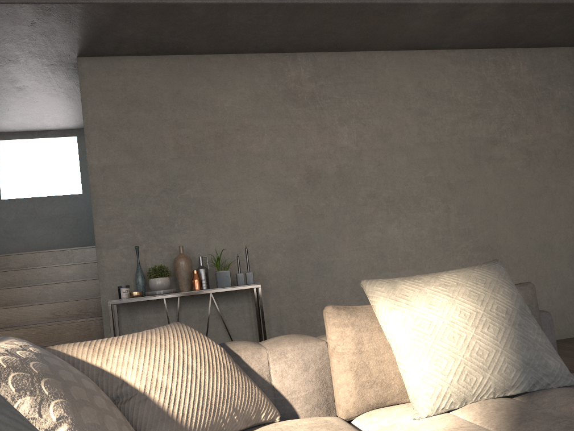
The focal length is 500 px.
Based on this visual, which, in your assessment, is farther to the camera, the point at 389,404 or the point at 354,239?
the point at 354,239

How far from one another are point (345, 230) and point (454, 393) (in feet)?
9.64

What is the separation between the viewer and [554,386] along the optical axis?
1429 millimetres

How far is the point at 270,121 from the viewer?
4314mm

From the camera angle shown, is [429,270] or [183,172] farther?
[429,270]

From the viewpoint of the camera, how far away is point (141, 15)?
363 cm

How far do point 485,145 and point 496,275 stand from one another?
130 inches

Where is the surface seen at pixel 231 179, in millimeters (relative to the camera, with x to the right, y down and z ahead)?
(-459, -293, 4164)

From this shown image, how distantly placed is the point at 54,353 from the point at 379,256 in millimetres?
3360

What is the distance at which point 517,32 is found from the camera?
4.59 m

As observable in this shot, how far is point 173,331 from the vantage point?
150 centimetres

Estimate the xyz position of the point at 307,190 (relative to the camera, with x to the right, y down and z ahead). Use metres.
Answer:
(0.18, -0.21, 4.28)

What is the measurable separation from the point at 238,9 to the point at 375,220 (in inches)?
77.6

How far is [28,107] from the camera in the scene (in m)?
4.90

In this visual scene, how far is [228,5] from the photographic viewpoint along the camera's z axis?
11.9 feet

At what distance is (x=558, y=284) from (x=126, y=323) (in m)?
3.85

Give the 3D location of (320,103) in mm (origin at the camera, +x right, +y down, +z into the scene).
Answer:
(291, -955, 4428)

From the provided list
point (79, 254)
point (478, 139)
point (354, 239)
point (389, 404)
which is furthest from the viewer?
point (79, 254)

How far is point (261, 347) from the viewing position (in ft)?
5.43

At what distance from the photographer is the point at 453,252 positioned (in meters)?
4.45

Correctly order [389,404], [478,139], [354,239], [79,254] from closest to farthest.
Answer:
[389,404]
[354,239]
[478,139]
[79,254]

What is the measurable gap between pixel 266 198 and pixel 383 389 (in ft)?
9.03

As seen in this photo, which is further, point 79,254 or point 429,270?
point 79,254
